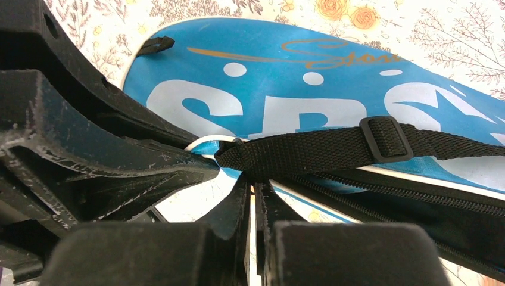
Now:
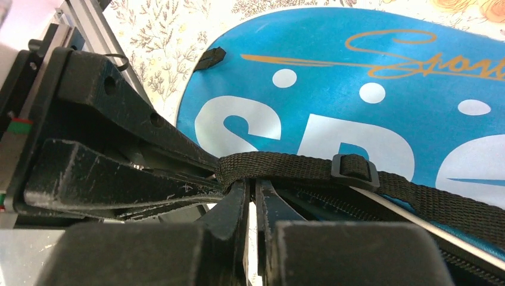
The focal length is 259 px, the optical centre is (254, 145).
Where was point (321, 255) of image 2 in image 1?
on the gripper
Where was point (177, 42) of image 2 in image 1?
[93, 45]
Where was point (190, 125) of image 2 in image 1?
hidden
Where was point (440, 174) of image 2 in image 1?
hidden
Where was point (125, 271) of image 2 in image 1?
on the gripper
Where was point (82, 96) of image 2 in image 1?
moved
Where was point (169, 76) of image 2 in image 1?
hidden
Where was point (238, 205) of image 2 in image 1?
on the gripper
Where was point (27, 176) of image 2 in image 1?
moved
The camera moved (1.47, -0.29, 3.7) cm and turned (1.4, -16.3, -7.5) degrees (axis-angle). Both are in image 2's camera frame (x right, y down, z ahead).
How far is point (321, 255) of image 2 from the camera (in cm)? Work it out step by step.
Match in image 1: it moves with the camera, so can't triangulate
Estimated depth ≈ 3.1 cm
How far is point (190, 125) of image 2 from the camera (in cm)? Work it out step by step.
Match in image 1: hidden, so can't triangulate
Estimated depth ≈ 21.2 cm
